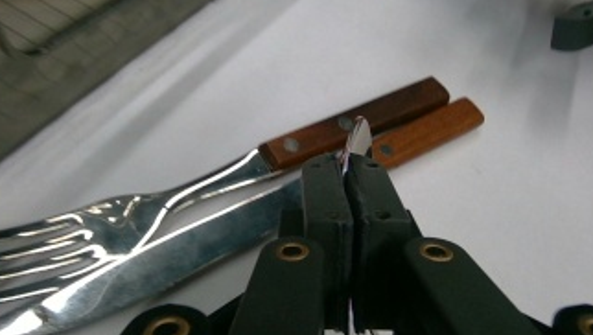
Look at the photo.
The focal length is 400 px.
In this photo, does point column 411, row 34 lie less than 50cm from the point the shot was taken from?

yes

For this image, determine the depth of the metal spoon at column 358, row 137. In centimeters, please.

Maybe 14.0cm.

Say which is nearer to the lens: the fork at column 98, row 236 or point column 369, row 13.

The nearer one is the fork at column 98, row 236.

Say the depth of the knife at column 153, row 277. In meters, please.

Its depth is about 0.123m.

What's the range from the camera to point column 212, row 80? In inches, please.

Approximately 6.9in.

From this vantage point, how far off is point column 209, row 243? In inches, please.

Estimated at 5.2in.

